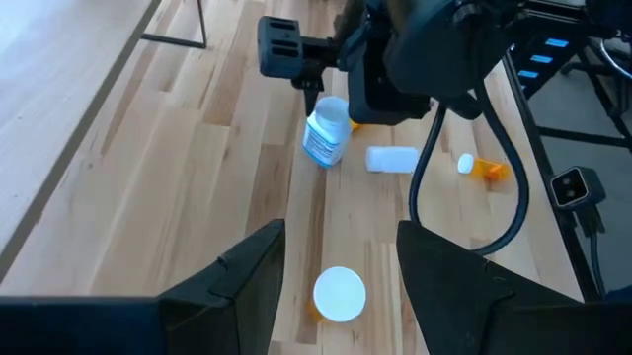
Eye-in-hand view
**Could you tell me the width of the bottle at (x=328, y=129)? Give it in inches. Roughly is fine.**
2 inches

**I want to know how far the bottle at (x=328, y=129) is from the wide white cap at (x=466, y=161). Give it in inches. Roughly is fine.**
8 inches

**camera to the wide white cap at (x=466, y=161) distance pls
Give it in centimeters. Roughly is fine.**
44 centimeters

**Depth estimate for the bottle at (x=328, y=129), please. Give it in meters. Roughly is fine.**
0.36 meters

